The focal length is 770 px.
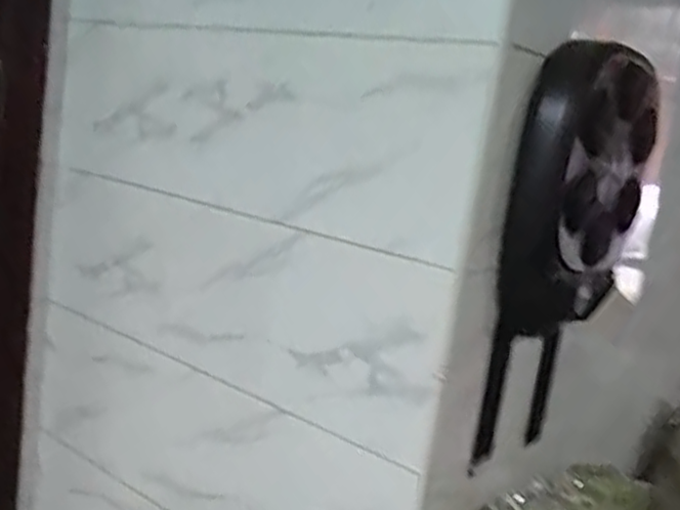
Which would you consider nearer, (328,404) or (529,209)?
(529,209)

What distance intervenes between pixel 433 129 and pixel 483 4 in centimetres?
24.4

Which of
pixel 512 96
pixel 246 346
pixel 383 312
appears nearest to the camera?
pixel 512 96

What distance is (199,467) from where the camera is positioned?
1.758 metres

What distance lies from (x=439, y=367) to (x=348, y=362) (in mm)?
207

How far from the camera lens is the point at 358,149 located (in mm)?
1531

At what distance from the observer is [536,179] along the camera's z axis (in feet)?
4.753

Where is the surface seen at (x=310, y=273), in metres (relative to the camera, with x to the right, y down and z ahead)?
(-0.061, 0.040, 1.600)

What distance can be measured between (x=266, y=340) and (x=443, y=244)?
464 mm

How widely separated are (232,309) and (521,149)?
2.433ft

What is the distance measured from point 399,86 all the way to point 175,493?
1050mm

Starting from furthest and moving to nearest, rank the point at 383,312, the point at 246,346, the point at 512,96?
1. the point at 246,346
2. the point at 383,312
3. the point at 512,96

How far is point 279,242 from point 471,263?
1.461 ft

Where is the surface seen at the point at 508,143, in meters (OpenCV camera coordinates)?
(0.299, -0.197, 1.380)

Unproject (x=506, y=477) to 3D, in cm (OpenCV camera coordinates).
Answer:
(35.5, 47.6, 165.9)

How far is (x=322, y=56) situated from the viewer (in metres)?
1.439

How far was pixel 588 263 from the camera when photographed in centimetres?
157.0

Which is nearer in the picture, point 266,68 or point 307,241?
point 266,68

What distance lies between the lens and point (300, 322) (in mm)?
1619

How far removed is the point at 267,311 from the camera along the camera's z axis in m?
1.697

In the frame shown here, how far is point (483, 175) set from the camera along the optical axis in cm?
134.5

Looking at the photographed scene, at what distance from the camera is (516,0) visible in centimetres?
141.4

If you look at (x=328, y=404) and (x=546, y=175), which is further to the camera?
(x=328, y=404)
